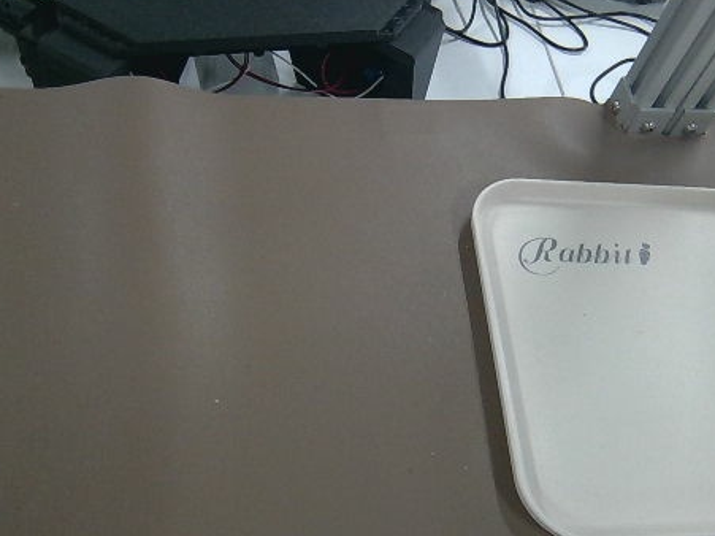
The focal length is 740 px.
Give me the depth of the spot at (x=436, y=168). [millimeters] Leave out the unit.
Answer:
466
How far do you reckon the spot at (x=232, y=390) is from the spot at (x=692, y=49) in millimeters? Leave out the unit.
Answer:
342
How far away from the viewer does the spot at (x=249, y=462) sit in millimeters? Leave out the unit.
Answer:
345
